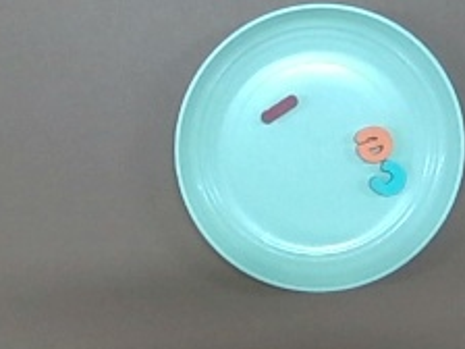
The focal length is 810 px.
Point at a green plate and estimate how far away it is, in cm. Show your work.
Pixel: (281, 192)
Endpoints: (175, 147), (463, 147)
Span in the image = 463 - 175 = 288 px
Real span ≈ 19.7 cm
Depth = focal length × real span / span in the image = 810 × 19.7 / 288 = 55.4 cm
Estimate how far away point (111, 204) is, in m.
0.585
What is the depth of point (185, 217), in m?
0.585
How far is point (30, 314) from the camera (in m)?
0.599
